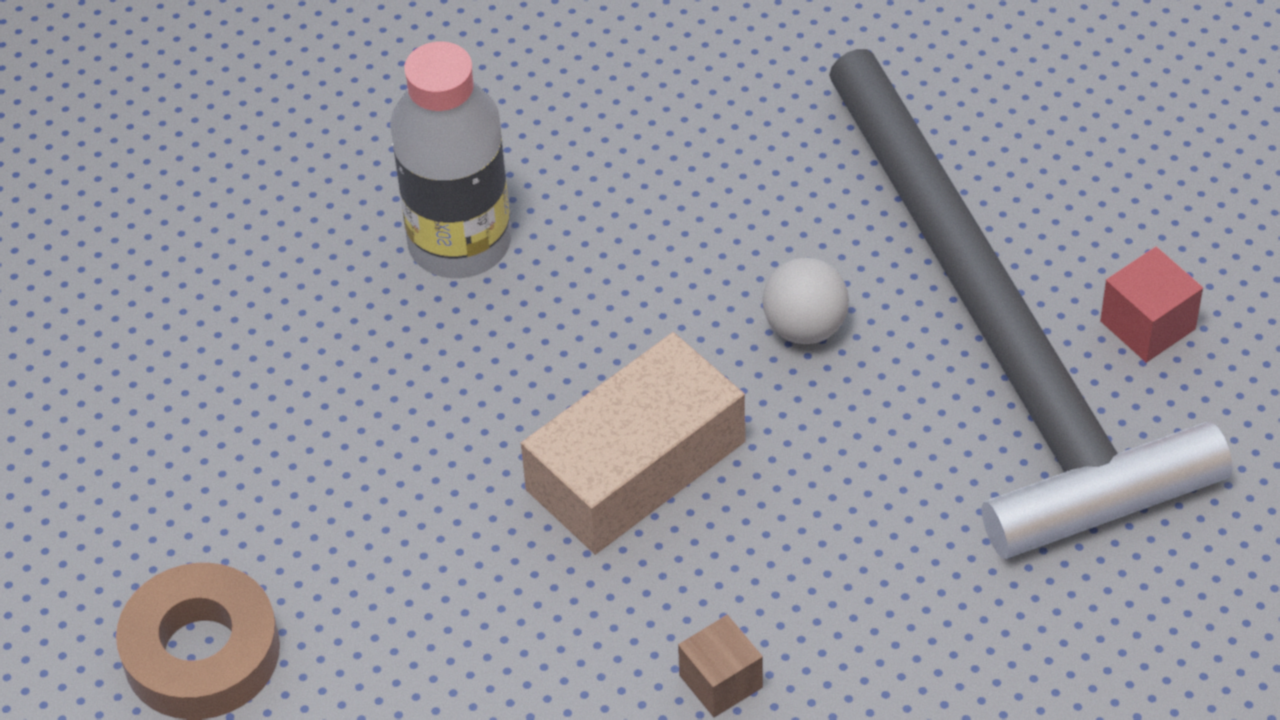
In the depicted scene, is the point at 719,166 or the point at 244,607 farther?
the point at 719,166

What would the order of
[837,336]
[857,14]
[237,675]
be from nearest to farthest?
[237,675] → [837,336] → [857,14]

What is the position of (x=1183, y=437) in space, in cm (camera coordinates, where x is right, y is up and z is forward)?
(24.1, -3.4, 139.1)

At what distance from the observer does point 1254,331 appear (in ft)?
4.780

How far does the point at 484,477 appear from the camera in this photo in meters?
1.421

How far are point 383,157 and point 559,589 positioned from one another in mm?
269

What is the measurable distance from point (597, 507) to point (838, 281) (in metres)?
0.166

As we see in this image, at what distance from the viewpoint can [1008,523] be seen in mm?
1367

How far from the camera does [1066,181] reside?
151.5 cm

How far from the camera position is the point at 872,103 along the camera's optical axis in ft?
4.976

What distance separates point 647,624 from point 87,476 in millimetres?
268

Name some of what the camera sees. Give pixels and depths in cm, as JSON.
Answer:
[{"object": "bottle", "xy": [450, 165], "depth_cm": 142.5}, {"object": "cube", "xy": [720, 666], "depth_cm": 132.7}]

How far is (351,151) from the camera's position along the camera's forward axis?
1.541 meters

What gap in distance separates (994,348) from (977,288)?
0.100 ft

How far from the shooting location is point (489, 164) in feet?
4.722

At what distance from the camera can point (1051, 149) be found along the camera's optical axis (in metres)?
1.528

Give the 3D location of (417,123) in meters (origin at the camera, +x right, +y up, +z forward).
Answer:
(-0.101, 0.107, 1.419)

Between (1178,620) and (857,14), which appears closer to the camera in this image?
(1178,620)
